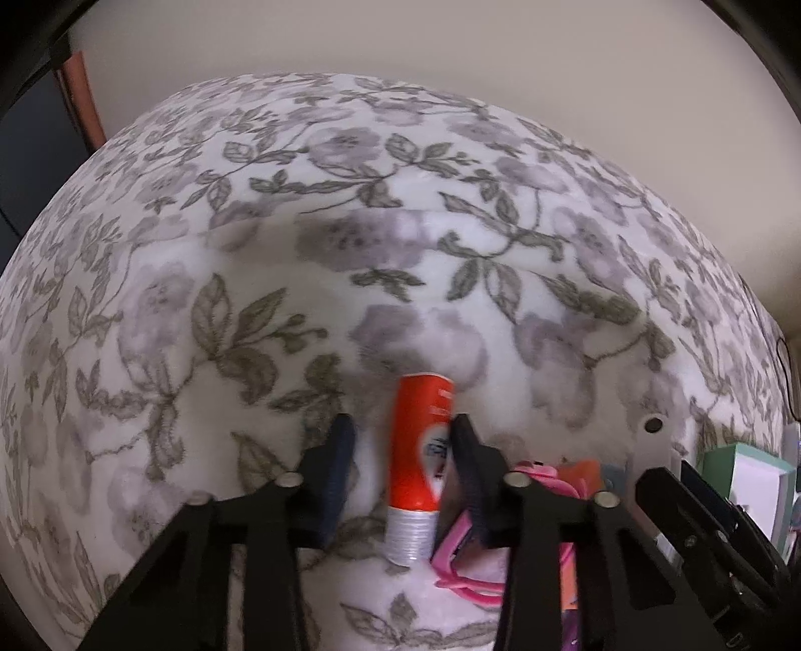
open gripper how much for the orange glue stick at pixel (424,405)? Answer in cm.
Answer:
2.0 centimetres.
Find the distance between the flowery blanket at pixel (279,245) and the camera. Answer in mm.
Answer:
154 millimetres.
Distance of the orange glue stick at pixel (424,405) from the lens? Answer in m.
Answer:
0.112 metres.
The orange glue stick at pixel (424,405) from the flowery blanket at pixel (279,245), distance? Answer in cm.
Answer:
11.6 centimetres.
